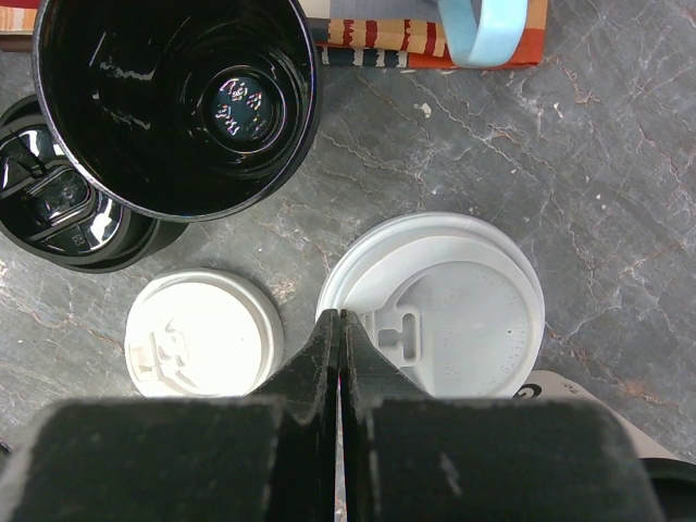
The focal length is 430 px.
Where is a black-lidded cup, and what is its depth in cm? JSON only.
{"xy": [179, 103], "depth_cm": 20.2}
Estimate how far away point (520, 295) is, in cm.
15.9
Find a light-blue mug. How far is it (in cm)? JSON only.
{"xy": [484, 40], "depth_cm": 14.4}
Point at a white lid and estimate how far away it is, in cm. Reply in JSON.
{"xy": [203, 332], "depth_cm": 24.5}
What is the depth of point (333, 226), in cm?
25.7
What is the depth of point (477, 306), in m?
0.160
